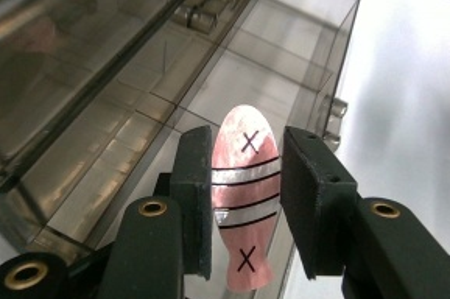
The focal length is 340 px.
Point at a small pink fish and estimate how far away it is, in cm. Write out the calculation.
Location: (246, 156)
Endpoints: (246, 106), (246, 290)
Apparent size = 290 − 106 = 184 px
True size ≈ 5.6 cm
Depth = focal length × true size / apparent size = 340 × 5.6 / 184 = 10.3 cm
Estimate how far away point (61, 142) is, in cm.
8.5
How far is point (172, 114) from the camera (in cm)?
17.6
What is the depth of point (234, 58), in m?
0.210
